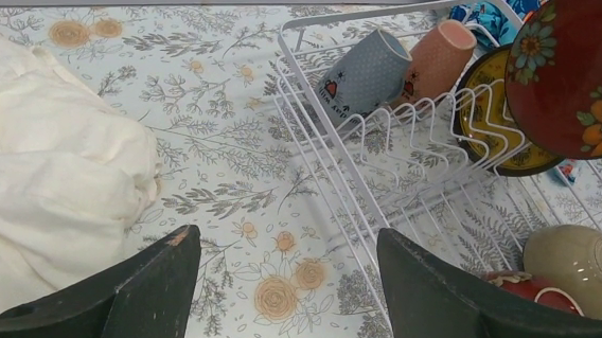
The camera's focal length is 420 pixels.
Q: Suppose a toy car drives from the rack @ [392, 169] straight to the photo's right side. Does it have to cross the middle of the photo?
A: no
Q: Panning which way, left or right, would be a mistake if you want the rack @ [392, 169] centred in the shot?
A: left
